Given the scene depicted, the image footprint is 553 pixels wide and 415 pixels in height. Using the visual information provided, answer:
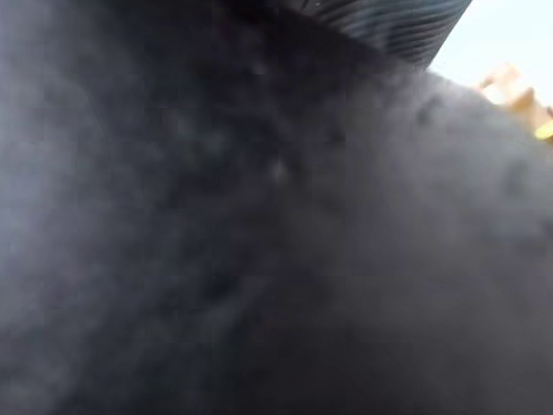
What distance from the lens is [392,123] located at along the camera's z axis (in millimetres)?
61

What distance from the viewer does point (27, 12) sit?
4.4cm

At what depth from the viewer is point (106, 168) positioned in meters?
0.049

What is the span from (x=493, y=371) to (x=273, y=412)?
0.101 ft

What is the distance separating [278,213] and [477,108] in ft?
0.167

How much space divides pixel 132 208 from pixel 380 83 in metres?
0.050

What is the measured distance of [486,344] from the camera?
0.150 feet

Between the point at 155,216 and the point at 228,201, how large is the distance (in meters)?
0.012

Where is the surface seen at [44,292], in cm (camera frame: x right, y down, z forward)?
(-3.3, 1.2, 4.4)

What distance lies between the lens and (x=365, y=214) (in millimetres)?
54

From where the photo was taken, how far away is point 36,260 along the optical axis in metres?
0.045

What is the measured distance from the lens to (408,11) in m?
0.142

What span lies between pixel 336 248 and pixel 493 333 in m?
0.025

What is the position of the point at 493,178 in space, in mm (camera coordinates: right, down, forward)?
(41, -5, 61)

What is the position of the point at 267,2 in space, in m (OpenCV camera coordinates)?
(-0.002, -0.040, 0.060)

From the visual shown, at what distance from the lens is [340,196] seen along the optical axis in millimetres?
54

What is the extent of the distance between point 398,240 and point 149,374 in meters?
0.043

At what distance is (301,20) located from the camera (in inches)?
2.37
